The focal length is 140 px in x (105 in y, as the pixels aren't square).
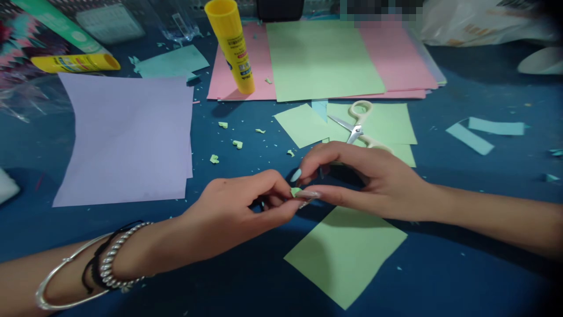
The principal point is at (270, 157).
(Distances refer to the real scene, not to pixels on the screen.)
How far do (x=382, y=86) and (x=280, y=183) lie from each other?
0.229 m

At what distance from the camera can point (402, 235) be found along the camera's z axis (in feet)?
0.453

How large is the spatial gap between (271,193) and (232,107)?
0.536 feet

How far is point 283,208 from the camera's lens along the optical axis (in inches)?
4.32

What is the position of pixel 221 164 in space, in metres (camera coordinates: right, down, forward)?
(-0.060, 0.011, 0.169)

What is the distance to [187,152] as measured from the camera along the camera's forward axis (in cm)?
17.5

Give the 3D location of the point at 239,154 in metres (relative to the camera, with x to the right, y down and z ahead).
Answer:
(-0.039, -0.007, 0.173)

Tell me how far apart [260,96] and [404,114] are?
0.197 m

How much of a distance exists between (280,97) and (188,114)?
0.434 feet

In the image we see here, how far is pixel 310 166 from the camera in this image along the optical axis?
0.101 m

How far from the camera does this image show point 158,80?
21.1 cm

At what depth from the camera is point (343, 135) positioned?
17.5 cm

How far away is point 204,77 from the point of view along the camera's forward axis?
0.698 ft

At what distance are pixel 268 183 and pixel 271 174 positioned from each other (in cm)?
1.1

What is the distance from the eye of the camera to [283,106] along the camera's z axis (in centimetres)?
19.3

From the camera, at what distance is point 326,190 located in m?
0.102

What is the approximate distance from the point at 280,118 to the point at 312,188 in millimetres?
132

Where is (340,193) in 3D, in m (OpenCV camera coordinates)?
(0.051, 0.033, 0.099)
